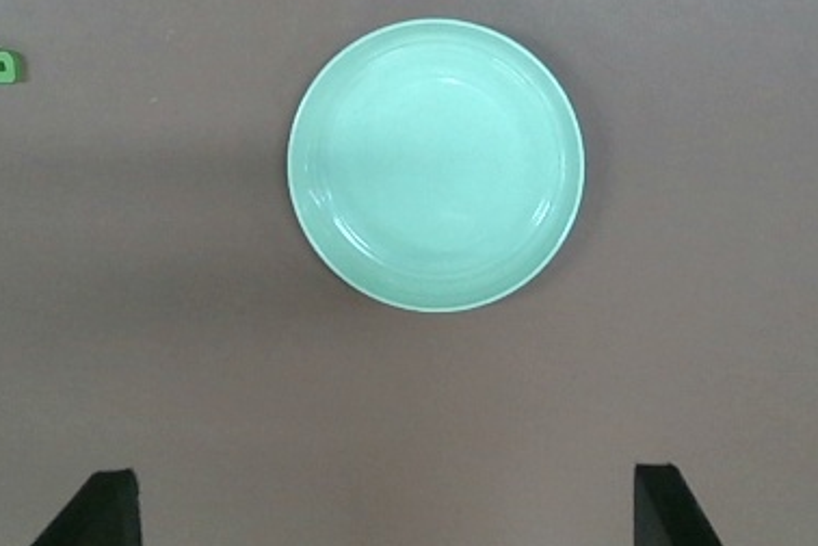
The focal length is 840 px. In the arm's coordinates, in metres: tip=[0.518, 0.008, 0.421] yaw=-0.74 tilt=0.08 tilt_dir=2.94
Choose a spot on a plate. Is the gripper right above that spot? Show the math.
Plate: pixel (433, 146)
Going straight down, the gripper lands at: (463, 167)
Offset right in the image ~ -0.021 m
Offset up in the image ~ 0.014 m
Image right, in the arm's axes = (cos(yaw), sin(yaw)) = (cos(-0.74), sin(-0.74)) = (0.738, -0.674)
Image up, in the arm's axes = (-sin(yaw), cos(yaw)) = (0.674, 0.738)
Move = offset right * image right + offset up * image up = -0.021 * (0.738, -0.674) + 0.014 * (0.674, 0.738) = (-0.006, 0.024) m
Goal = tip + move = (0.518, 0.008) + (-0.006, 0.024) = (0.512, 0.032) m
Distance to move = sqrt((-0.006)**2 + 0.024**2) = 0.025 m
Lined up (within 0.02 m)? 0.025 >= 0.02, so no
